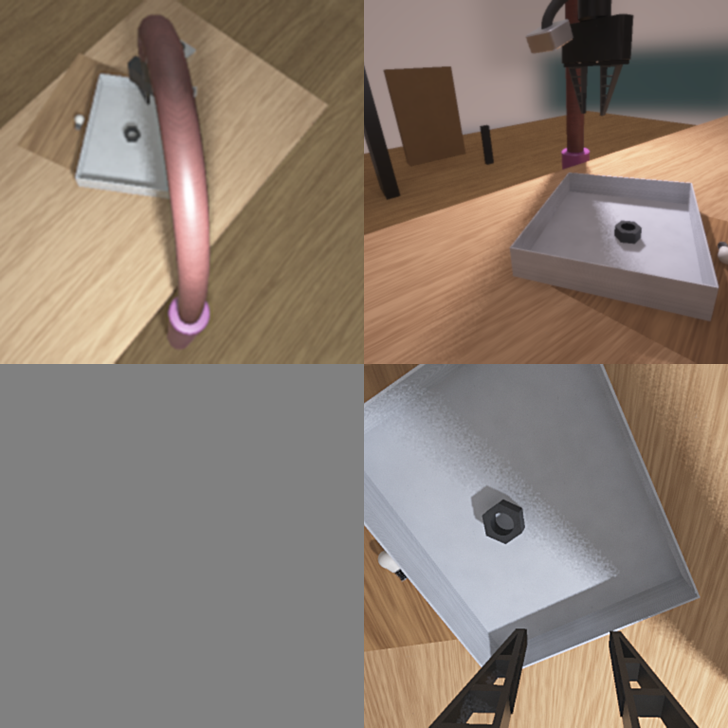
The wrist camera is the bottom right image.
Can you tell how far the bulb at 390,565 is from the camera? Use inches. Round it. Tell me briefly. From the lens, the bulb at 390,565 is about 13 inches away.
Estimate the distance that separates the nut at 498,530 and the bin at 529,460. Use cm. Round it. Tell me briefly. The real-world distance between the nut at 498,530 and the bin at 529,460 is approximately 8 centimeters.
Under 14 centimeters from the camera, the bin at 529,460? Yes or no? no
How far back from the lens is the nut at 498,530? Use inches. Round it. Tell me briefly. In camera coordinates, the nut at 498,530 has a depth of 12 inches.
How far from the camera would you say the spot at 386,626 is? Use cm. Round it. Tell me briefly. From where the picture was taken, the spot at 386,626 is about 39 centimeters away.
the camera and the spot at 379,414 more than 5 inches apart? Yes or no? yes
